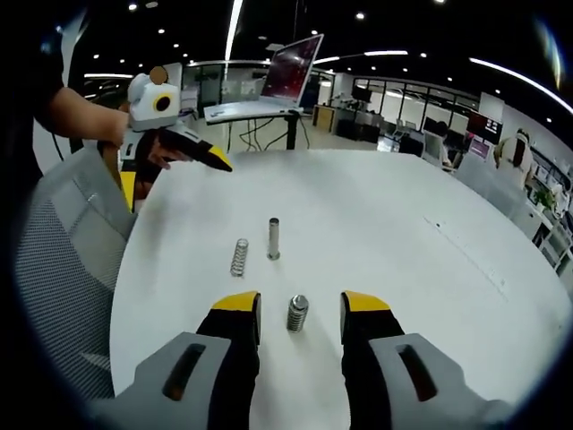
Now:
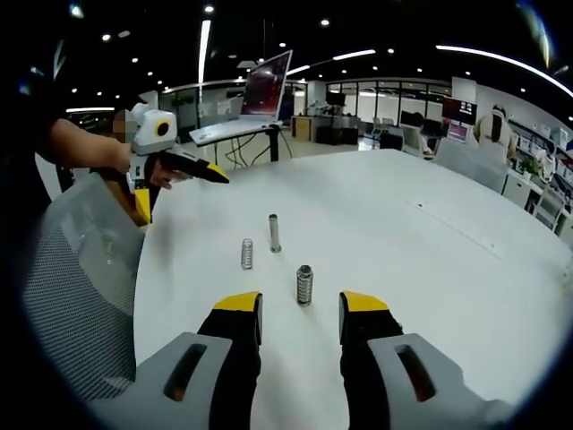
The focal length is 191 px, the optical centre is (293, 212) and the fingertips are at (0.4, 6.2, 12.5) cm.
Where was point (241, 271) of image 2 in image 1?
[230, 278]
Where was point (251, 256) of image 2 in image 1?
[244, 260]
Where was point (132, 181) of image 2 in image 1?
[120, 161]
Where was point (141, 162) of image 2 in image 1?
[136, 139]
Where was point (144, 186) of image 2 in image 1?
[133, 168]
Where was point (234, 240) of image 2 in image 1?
[229, 237]
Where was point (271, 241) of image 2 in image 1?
[269, 247]
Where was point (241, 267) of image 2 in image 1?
[230, 273]
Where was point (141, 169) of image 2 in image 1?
[133, 148]
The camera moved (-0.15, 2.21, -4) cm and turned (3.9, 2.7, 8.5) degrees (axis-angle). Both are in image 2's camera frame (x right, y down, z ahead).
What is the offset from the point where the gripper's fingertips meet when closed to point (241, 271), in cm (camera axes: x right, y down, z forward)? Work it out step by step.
Match in image 1: (230, 278)
Lens distortion: small
Corrected for the turn = (230, 278) rotated by (-3.9, -2.7, -8.5) degrees = (230, 304)
Disparity in y = 304 − 271 = 33 px
Pixels from centre = 304 − 212 = 92 px
Depth = (focal length × move down − pixels from centre × move ahead) ÷ disparity = (191 × 2.21 − 92 × (-4)) ÷ 33 = (422.11 − (-368)) ÷ 33 = 790.11 ÷ 33 = 23.9 cm
Right of the camera ≈ -6.9 cm
Down from the camera ≈ 7.9 cm
From the fingertips = (right, down, depth) − fingertips = (-6.9, 7.9, 23.9) − (0.4, 6.2, 12.5) = (-7.3, 1.7, 11.4) cm
Is that point where the fingertips would close? no
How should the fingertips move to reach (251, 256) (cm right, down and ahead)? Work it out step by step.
Match in image 1: (244, 260)
Lens distortion: small
Corrected for the turn = (244, 260) rotated by (-3.9, -2.7, -8.5) degrees = (242, 282)
Disparity in y = 282 − 256 = 26 px
Pixels from centre = 282 − 212 = 70 px
Depth = (focal length × move down − pixels from centre × move ahead) ÷ disparity = (191 × 2.21 − 70 × (-4)) ÷ 26 = (422.11 − (-280)) ÷ 26 = 702.11 ÷ 26 = 27.0 cm
Right of the camera ≈ -6.2 cm
Down from the camera ≈ 6.5 cm
From the fingertips = (right, down, depth) − fingertips = (-6.2, 6.5, 27.0) − (0.4, 6.2, 12.5) = (-6.6, 0.3, 14.5) cm
Is that point where the fingertips would close? no
